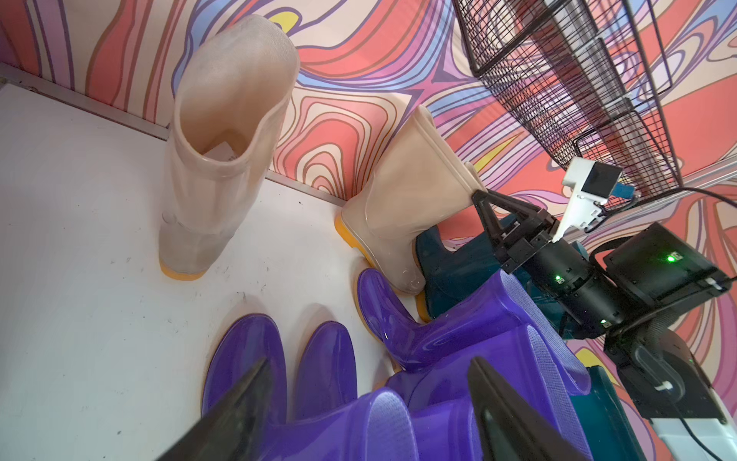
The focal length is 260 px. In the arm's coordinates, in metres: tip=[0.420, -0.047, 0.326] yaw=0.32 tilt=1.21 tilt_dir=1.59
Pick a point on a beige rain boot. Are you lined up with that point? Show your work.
Beige rain boot: at (259, 48)
Going straight down, the gripper lands at: (203, 412)
Error right in the picture: about -0.081 m, after correcting for the viewing angle (in raw pixels, the point is right of the landing spot)
Error up in the picture: about 0.203 m
Picture right, in the arm's axes = (cos(yaw), sin(yaw)) = (cos(0.32), sin(0.32)) = (0.949, 0.315)
Picture up, in the arm's axes = (-sin(yaw), cos(yaw)) = (-0.315, 0.949)
Move = error right * picture right + error up * picture up = -0.081 * (0.949, 0.315) + 0.203 * (-0.315, 0.949) = (-0.141, 0.167) m
Goal = tip + move = (0.420, -0.047) + (-0.141, 0.167) = (0.279, 0.120) m
Length of the move = sqrt((-0.141)^2 + 0.167^2) = 0.219 m
Lined up (within 0.02 m)? 0.219 >= 0.02, so no
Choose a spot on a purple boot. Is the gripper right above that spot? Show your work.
Purple boot: at (326, 388)
Going straight down, the gripper lands at: (203, 412)
Error right in the picture: about 0.125 m
Error up in the picture: about 0.026 m
Picture right, in the arm's axes = (cos(yaw), sin(yaw)) = (cos(0.32), sin(0.32)) = (0.949, 0.315)
Picture up, in the arm's axes = (-sin(yaw), cos(yaw)) = (-0.315, 0.949)
Move = error right * picture right + error up * picture up = 0.125 * (0.949, 0.315) + 0.026 * (-0.315, 0.949) = (0.110, 0.064) m
Goal = tip + move = (0.420, -0.047) + (0.110, 0.064) = (0.530, 0.017) m
Length of the move = sqrt(0.110^2 + 0.064^2) = 0.127 m
Lined up (within 0.02 m)? 0.127 >= 0.02, so no
